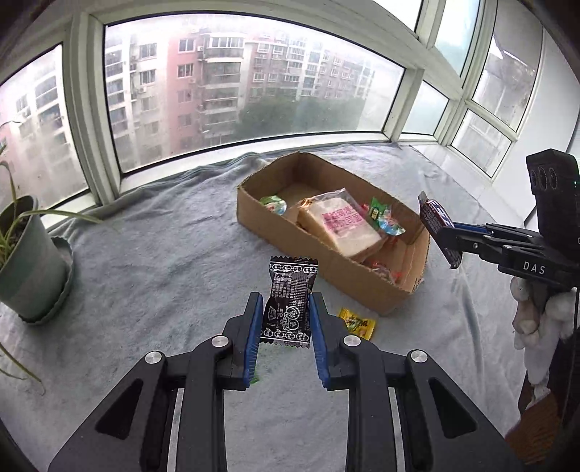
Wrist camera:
which of the point at (345, 146) and the point at (174, 116) does the camera see from farther away
The point at (345, 146)

I'd like the distance from the camera to the point at (333, 271).
259 mm

Based on this photo, what's the distance between the point at (231, 94) and the point at (357, 110)?
417 mm

